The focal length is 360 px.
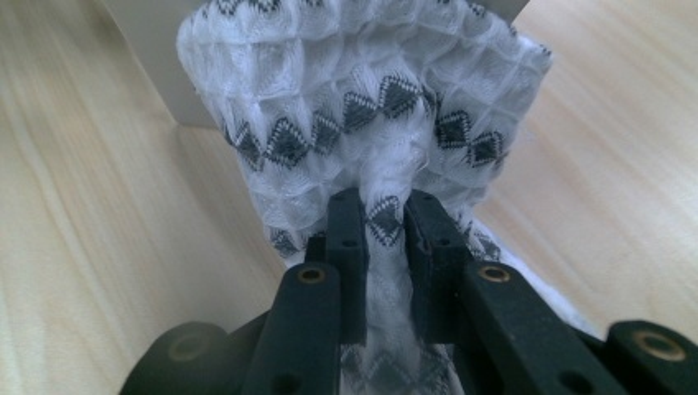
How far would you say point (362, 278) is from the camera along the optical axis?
7.3 cm

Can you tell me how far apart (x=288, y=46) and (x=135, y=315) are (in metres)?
0.102

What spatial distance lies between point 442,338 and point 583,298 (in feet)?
0.288

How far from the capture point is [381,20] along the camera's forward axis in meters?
0.084

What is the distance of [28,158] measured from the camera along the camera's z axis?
0.465 ft

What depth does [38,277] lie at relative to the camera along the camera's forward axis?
0.123m

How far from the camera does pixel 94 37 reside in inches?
6.76

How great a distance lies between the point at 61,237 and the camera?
5.09 inches

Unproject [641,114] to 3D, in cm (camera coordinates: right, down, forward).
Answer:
(14.3, -4.0, 17.3)

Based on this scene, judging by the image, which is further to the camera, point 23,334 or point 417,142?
point 23,334

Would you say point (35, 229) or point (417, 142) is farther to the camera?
point (35, 229)

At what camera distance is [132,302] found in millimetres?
121

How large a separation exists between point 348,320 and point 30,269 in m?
0.121

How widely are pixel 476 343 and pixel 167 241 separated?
0.112 meters

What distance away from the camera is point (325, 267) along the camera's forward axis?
2.74 inches

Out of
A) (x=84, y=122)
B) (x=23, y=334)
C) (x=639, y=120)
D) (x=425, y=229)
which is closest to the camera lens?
(x=425, y=229)

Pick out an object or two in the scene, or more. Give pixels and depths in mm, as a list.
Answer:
- white cloth [371,91]: 88 mm

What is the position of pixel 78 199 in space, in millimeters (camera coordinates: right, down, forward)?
(-103, 1, 136)
